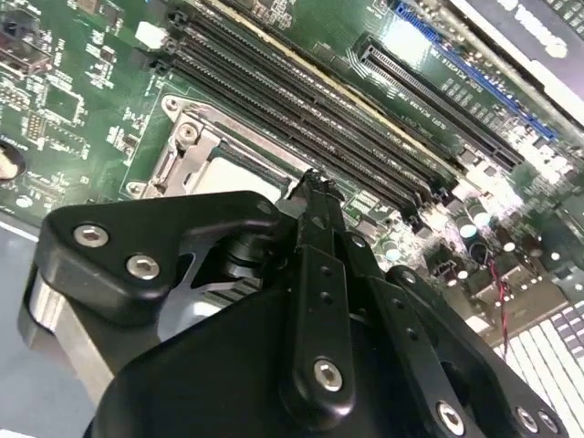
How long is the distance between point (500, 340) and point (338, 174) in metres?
0.130

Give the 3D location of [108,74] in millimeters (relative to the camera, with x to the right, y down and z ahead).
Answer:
(-81, -64, 160)

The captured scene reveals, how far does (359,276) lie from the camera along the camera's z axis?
103 millimetres

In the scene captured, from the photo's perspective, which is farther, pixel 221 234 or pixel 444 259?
pixel 444 259

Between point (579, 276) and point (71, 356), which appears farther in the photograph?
point (579, 276)

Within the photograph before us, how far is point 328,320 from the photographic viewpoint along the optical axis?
75mm

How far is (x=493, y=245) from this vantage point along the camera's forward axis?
203 mm

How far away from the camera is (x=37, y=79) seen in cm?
16.4

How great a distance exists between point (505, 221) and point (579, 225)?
32 mm

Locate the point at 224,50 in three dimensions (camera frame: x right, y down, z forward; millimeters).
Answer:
(-27, -69, 148)

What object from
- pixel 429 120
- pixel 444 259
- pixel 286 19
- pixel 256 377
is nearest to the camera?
pixel 256 377

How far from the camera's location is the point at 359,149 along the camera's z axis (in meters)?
0.172

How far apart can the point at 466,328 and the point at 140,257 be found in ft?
0.286

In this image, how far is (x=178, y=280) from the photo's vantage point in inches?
3.58

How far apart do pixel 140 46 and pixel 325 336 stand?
128 millimetres

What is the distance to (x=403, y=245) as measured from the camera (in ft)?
0.683

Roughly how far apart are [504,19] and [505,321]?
0.172 metres

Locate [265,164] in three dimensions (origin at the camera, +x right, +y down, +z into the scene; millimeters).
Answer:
(-12, -26, 178)

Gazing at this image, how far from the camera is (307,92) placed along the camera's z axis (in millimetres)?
158

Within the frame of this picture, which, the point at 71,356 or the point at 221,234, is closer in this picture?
the point at 71,356

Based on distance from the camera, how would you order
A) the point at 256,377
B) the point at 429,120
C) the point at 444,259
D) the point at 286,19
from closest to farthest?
the point at 256,377
the point at 286,19
the point at 429,120
the point at 444,259

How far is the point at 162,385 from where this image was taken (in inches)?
2.18

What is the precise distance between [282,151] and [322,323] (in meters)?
0.116
